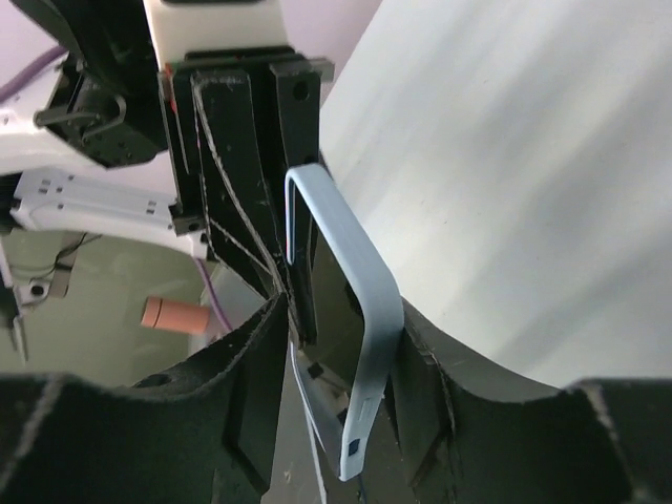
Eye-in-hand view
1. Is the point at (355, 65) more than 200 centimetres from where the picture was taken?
No
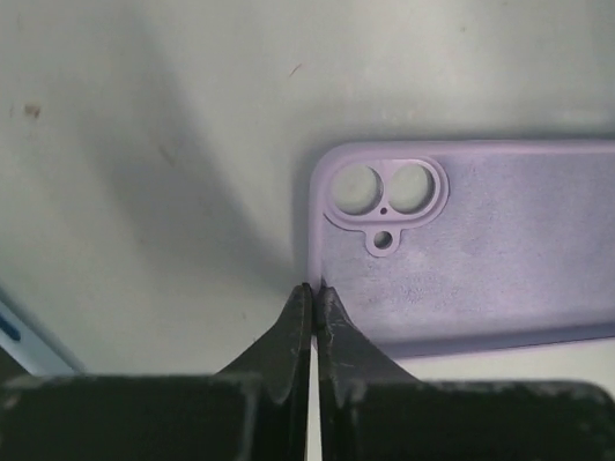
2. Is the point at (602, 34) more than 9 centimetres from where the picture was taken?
Yes
